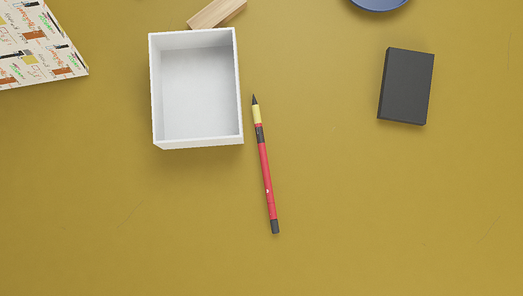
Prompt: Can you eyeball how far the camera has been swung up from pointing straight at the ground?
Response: 7 degrees.

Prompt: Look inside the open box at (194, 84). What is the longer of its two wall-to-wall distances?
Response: 10.4 cm.

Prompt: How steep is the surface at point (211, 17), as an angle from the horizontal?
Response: 0 degrees.

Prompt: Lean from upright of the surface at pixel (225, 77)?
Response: 90 degrees.

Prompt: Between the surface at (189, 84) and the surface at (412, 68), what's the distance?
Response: 23.3 cm.

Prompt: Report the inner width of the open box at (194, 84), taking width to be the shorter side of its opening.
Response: 7.9 cm.

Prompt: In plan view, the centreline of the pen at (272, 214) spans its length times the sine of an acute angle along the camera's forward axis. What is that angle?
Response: 81 degrees.

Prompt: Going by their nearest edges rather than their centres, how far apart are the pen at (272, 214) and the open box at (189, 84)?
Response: 1.1 cm.

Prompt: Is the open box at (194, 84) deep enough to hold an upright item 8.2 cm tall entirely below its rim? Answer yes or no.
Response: No.

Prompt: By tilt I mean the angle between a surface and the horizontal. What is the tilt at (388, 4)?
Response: 0 degrees.

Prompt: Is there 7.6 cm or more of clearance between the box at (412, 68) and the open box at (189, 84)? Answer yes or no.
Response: Yes.

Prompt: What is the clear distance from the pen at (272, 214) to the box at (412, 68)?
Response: 12.0 cm.

